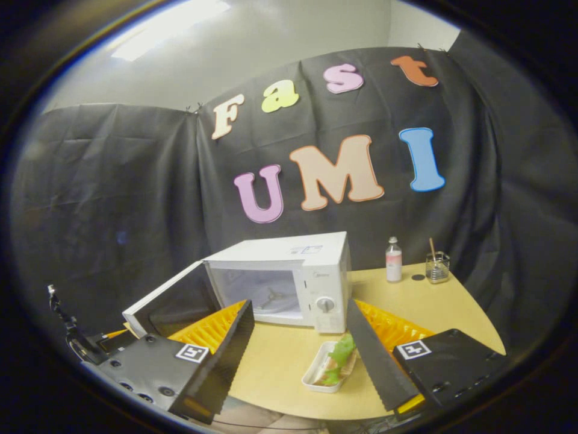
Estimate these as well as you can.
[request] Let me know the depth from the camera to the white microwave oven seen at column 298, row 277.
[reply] 44.2 cm
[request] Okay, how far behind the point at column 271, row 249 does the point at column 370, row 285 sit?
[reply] 9.0 cm
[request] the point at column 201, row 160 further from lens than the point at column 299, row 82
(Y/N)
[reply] Y
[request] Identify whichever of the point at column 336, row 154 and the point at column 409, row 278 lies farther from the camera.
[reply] the point at column 336, row 154
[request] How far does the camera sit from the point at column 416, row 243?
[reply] 71.3 cm
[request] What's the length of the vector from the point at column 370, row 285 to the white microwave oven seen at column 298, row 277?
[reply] 40.3 cm
